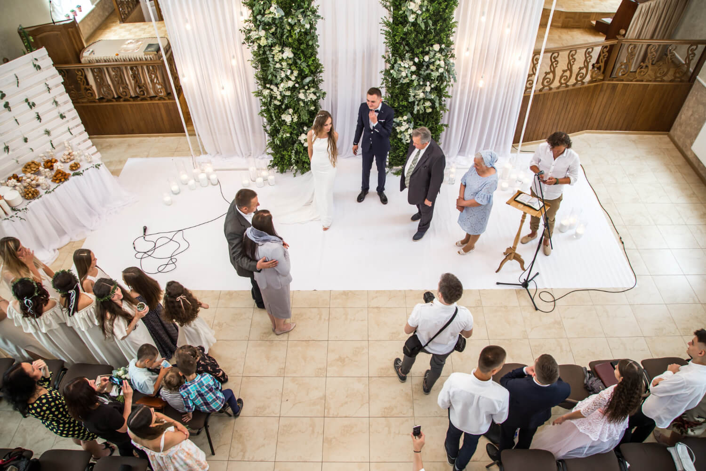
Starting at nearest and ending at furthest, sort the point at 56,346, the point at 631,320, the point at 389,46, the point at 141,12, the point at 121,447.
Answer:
the point at 121,447 < the point at 56,346 < the point at 631,320 < the point at 389,46 < the point at 141,12

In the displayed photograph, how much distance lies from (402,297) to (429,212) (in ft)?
3.62

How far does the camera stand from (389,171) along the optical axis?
6641mm

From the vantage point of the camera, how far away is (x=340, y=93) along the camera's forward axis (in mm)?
6457

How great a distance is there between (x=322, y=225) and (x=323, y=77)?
88.3 inches

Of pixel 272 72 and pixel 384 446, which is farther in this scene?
pixel 272 72

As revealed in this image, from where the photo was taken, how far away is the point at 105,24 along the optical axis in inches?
338

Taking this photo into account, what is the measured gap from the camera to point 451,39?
5730 mm

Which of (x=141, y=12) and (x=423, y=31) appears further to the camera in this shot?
(x=141, y=12)

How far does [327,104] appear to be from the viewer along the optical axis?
260 inches

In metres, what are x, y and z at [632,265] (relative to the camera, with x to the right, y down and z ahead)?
(3.34, 0.36, 5.26)

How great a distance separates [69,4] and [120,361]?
696 cm

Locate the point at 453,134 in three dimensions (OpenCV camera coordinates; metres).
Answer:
(1.53, -1.54, 6.73)

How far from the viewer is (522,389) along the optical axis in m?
2.91

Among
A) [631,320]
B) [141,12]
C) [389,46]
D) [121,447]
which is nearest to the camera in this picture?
[121,447]

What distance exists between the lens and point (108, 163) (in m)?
7.01

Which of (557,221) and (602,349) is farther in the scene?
(557,221)

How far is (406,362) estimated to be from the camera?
3.90 m

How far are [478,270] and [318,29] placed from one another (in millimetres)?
3825

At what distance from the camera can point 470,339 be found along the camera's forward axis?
14.7 feet

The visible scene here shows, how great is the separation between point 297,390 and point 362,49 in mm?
4545

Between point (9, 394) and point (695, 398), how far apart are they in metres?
4.60

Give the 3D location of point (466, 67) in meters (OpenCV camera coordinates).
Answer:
(1.58, -2.34, 6.16)
